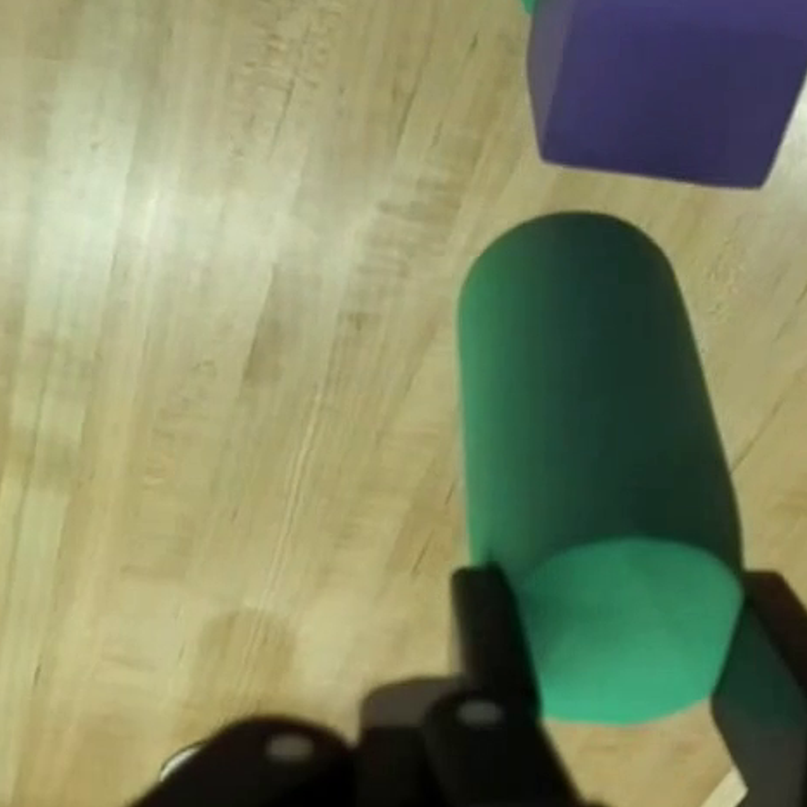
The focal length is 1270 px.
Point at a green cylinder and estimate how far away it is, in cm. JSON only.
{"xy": [600, 490], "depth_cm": 16.1}
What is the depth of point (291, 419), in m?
0.483
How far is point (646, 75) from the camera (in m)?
0.190
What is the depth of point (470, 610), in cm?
15.3
